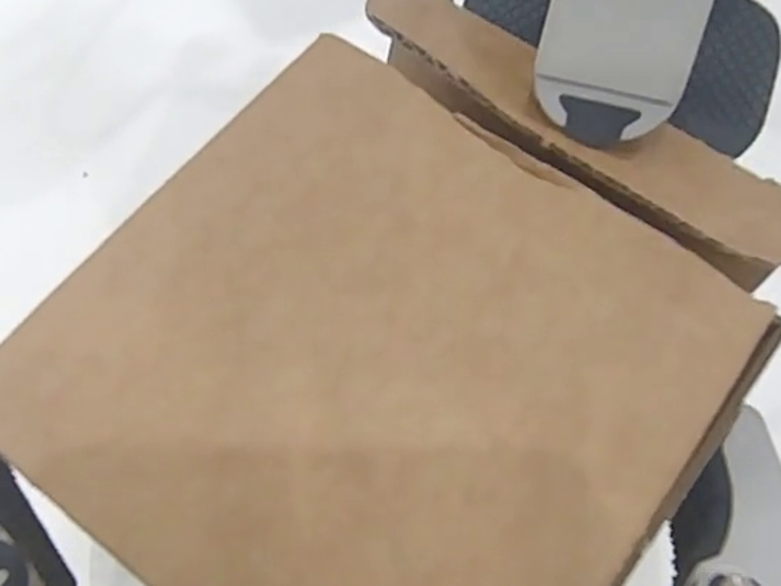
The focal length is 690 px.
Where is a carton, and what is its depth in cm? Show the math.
Location: (384, 428)
Opposite edges: (132, 215), (621, 582)
Size in the image = sqrt((621 - 132)**2 + (582 - 215)**2) = 611 px
Actual size ~ 8.5 cm
Depth = focal length * actual size / size in the image = 690 * 8.5 / 611 = 9.6 cm
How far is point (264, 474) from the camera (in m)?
0.089
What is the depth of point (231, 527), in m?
0.086
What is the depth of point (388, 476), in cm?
9.0
